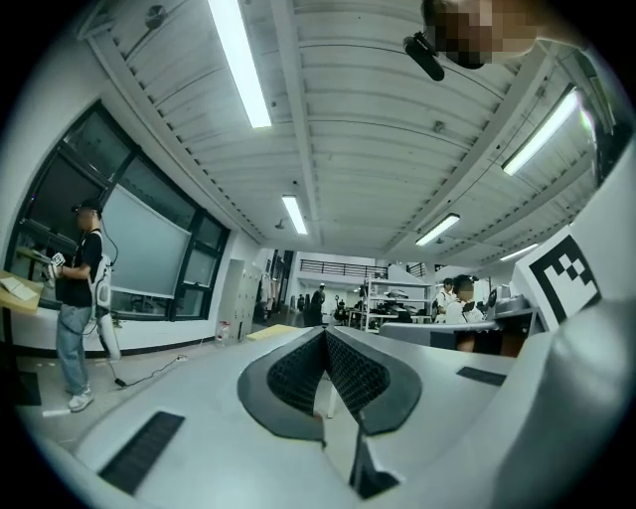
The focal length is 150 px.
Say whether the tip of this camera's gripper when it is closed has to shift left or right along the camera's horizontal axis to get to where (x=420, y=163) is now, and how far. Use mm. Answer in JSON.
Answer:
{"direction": "right", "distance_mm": 1171}

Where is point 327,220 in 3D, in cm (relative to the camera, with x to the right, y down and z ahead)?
(12.0, -68.8, 303.2)

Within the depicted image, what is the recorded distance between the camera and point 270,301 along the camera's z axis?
4.532m

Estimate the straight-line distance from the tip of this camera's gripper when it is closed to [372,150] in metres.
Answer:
1.889

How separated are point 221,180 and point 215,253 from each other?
5.271 ft

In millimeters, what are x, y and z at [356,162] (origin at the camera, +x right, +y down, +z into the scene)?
(421, -1112, 1645)

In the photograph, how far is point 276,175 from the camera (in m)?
1.983

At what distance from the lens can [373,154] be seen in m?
1.491

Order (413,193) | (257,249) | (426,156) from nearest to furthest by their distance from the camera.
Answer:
(426,156)
(413,193)
(257,249)

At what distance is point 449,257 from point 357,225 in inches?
125.59

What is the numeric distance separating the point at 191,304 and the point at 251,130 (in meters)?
3.193

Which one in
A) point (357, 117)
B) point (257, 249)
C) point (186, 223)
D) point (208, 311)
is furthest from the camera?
point (257, 249)

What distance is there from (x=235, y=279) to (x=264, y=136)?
266.7cm

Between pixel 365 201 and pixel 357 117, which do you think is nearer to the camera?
pixel 357 117

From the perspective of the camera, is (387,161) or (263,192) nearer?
(387,161)

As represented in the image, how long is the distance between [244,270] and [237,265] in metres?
0.209

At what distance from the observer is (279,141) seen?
1.454 m

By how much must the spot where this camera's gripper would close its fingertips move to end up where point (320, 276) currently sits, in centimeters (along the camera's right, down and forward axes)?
(-5.0, 86.1, 576.7)

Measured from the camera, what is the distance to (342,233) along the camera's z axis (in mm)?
3516

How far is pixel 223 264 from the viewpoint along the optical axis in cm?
299.7

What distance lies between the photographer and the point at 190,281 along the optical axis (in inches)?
90.61

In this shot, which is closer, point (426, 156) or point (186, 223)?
point (426, 156)

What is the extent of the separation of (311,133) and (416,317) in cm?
405.1

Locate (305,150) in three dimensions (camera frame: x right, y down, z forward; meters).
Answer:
(-0.165, -1.068, 1.374)

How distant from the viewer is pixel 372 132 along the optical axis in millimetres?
1243

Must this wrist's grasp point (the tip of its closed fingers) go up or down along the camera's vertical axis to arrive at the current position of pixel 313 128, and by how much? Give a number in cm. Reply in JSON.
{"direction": "up", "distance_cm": 134.4}

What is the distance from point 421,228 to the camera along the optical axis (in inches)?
106.00
